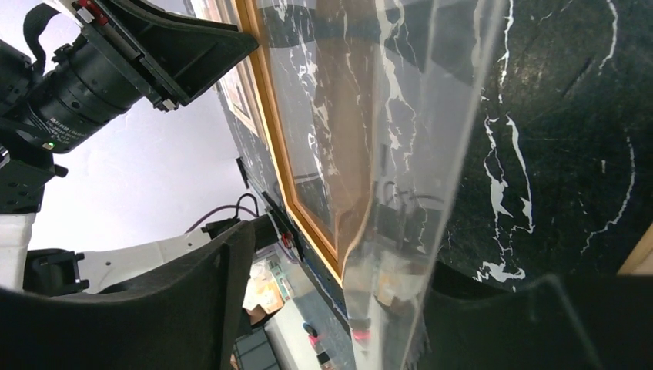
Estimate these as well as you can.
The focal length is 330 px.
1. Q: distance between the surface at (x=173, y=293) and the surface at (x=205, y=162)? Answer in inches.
33.4 in.
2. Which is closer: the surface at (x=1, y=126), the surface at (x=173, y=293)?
The surface at (x=173, y=293).
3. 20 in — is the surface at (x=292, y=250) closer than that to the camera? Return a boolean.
False
